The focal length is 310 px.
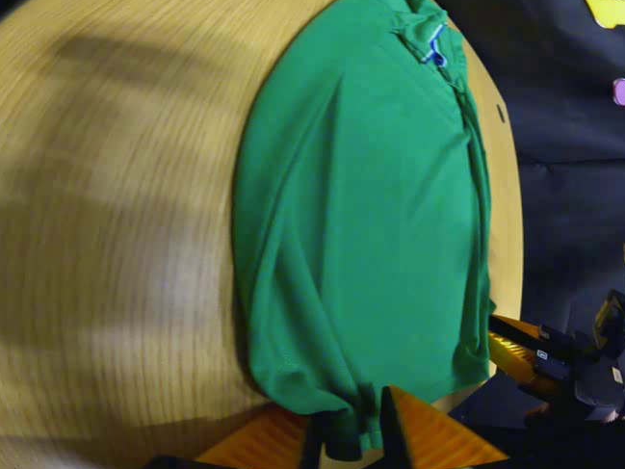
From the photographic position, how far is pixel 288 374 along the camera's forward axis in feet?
0.349

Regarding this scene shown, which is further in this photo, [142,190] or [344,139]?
[344,139]

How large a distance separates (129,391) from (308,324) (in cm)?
7.1

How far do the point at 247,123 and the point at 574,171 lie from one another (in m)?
1.060

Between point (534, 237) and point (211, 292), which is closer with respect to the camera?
point (211, 292)

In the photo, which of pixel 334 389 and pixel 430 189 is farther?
pixel 430 189

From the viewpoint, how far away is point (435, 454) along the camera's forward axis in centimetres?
6.5

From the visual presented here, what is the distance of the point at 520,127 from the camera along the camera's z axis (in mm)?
702

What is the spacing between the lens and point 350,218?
0.140 metres

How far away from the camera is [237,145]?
11.0cm

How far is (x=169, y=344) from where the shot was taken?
0.085 m

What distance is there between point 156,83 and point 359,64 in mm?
118

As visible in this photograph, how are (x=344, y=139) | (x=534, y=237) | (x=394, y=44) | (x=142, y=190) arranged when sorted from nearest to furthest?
(x=142, y=190)
(x=344, y=139)
(x=394, y=44)
(x=534, y=237)

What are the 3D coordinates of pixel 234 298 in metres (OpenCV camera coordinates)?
(-0.028, 0.025, 0.104)

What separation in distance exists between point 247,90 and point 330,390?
0.475 ft

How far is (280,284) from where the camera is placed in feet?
0.361

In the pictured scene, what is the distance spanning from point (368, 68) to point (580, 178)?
96.8cm

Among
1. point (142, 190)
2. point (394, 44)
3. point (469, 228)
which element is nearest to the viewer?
point (142, 190)

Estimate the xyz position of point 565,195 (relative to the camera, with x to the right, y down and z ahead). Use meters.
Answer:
(0.786, -0.173, 0.729)

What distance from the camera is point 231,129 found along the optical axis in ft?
0.351

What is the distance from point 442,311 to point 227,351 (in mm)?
154

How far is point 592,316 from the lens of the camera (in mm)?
754

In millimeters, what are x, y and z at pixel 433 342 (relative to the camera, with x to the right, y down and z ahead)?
(81, 82, 184)
